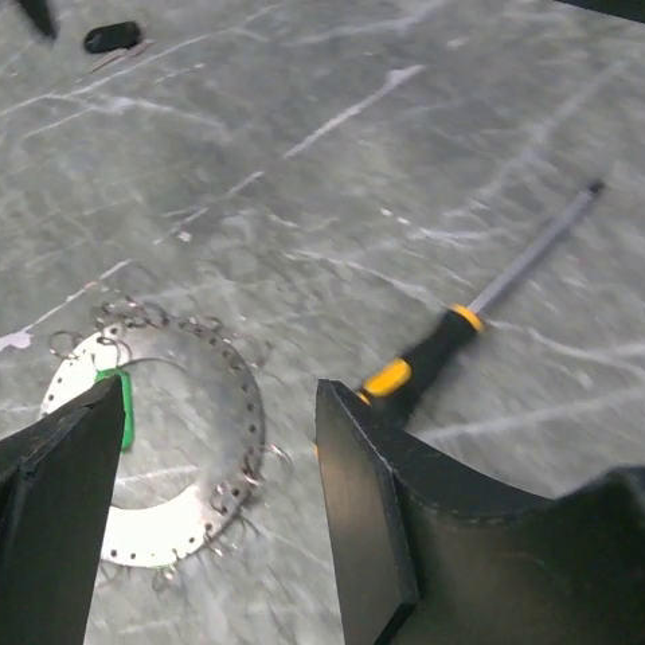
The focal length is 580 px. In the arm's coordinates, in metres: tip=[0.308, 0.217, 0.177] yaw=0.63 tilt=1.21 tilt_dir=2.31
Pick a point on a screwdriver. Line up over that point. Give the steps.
Screwdriver: pixel (393, 390)
Going straight down, the gripper lands at: (325, 455)
Gap right in the image ≈ 0.037 m
Gap up in the image ≈ 0.026 m
Image right, in the arm's axes = (cos(yaw), sin(yaw)) = (cos(0.63), sin(0.63)) = (0.808, 0.589)
Image up, in the arm's axes = (-sin(yaw), cos(yaw)) = (-0.589, 0.808)
Move = gap right * image right + gap up * image up = 0.037 * (0.808, 0.589) + 0.026 * (-0.589, 0.808) = (0.015, 0.043) m
New position = tip + move = (0.308, 0.217) + (0.015, 0.043) = (0.323, 0.260) m
Length of the move = sqrt(0.015^2 + 0.043^2) = 0.046 m
Already lined up (within 0.02 m)? 0.046 >= 0.02, so no
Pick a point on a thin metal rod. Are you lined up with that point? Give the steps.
Thin metal rod: pixel (562, 222)
Going straight down, the gripper lands at: (325, 455)
Gap right in the image ≈ 0.127 m
Gap up in the image ≈ 0.113 m
Image right, in the arm's axes = (cos(yaw), sin(yaw)) = (cos(0.63), sin(0.63)) = (0.808, 0.589)
Image up, in the arm's axes = (-sin(yaw), cos(yaw)) = (-0.589, 0.808)
Move = gap right * image right + gap up * image up = 0.127 * (0.808, 0.589) + 0.113 * (-0.589, 0.808) = (0.036, 0.166) m
New position = tip + move = (0.308, 0.217) + (0.036, 0.166) = (0.344, 0.383) m
Length of the move = sqrt(0.036^2 + 0.166^2) = 0.170 m
Lined up (within 0.02 m)? 0.170 >= 0.02, so no
